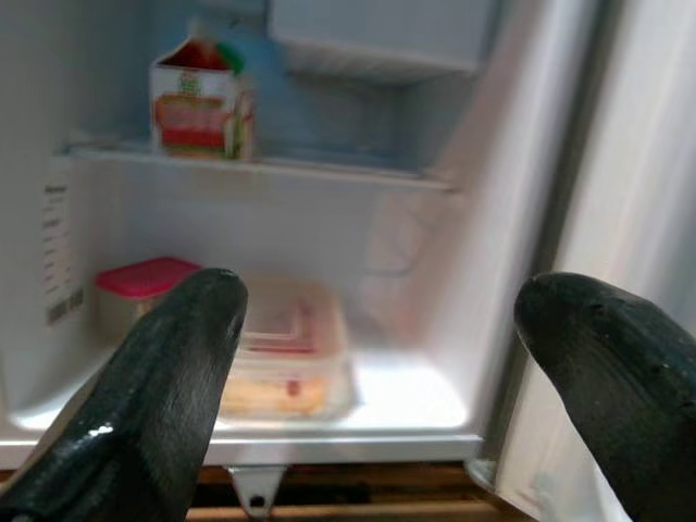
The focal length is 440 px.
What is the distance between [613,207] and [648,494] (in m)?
0.185

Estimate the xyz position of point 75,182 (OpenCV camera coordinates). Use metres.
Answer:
(-0.237, -0.067, 0.379)

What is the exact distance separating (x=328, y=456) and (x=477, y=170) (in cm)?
24.3

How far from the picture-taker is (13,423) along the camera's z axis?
0.993 ft

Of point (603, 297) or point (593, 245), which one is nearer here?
point (603, 297)

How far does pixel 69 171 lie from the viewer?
1.214 ft

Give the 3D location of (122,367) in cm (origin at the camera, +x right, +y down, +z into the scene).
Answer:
(-3.2, 1.5, 6.2)

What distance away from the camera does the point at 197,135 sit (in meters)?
0.355

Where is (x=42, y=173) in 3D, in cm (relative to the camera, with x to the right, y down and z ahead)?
(-23.8, -6.7, 34.0)

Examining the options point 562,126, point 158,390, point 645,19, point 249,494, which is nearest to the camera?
point 158,390

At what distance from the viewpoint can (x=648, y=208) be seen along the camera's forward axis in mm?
203

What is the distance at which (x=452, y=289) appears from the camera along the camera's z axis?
0.357 m

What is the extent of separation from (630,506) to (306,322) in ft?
1.162

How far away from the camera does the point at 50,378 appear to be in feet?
1.146

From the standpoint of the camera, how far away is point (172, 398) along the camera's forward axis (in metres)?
0.064

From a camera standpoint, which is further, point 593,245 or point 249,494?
point 249,494

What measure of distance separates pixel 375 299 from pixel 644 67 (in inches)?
13.74

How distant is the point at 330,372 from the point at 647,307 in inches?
12.30

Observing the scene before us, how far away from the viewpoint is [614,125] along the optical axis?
21.7cm

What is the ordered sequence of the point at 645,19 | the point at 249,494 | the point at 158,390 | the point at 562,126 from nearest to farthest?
the point at 158,390
the point at 645,19
the point at 562,126
the point at 249,494

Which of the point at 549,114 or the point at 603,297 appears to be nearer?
the point at 603,297

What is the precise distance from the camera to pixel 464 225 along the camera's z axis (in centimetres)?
34.4

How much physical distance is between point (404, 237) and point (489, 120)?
177 millimetres
